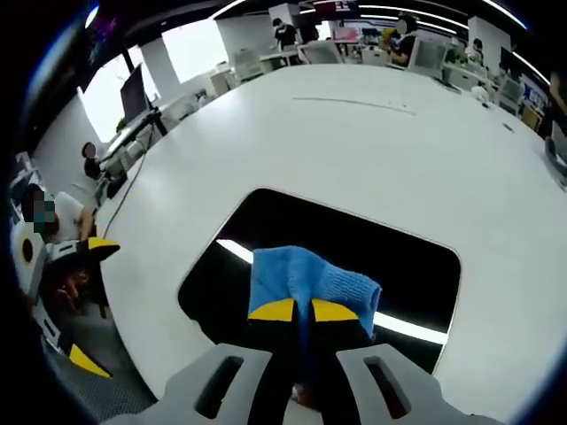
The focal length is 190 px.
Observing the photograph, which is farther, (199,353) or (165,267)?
(165,267)

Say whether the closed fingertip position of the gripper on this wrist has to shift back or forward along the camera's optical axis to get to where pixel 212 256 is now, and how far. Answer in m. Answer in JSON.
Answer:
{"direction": "forward", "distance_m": 0.039}

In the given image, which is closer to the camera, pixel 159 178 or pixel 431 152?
pixel 431 152

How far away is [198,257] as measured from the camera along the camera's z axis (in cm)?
16.9

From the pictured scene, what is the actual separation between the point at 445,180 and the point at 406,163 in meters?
0.056

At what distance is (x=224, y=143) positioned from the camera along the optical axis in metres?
0.316

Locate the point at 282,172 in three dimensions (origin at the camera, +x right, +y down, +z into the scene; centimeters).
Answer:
(-1.6, -5.4, 22.7)

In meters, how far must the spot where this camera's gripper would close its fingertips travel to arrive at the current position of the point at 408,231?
0.100

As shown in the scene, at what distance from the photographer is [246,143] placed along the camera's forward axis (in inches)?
11.57

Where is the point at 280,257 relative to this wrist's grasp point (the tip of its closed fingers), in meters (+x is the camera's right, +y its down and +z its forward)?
(-0.022, -0.026, 0.002)

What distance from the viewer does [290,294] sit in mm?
115

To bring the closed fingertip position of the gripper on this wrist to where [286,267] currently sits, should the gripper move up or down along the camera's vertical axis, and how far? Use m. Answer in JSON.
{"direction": "up", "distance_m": 0.020}

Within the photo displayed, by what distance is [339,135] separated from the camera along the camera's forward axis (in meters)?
0.256

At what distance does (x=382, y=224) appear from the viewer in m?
0.151

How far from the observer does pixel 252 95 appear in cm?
51.6

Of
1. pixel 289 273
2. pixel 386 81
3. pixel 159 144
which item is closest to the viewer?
pixel 289 273

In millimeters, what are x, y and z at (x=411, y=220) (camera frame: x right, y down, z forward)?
(110, 5, 152)

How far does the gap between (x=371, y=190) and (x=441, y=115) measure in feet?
1.036

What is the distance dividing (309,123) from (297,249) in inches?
9.77

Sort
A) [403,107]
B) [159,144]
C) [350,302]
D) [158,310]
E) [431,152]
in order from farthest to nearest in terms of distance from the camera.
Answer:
1. [159,144]
2. [403,107]
3. [431,152]
4. [158,310]
5. [350,302]

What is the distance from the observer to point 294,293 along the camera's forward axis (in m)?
0.110

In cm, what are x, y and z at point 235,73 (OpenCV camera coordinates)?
(-108.3, -256.9, 250.6)

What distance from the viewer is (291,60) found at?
2.816 meters

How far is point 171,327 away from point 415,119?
0.470m

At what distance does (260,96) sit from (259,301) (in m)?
0.554

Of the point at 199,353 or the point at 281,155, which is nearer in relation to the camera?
the point at 199,353

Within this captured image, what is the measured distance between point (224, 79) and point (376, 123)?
4.723 meters
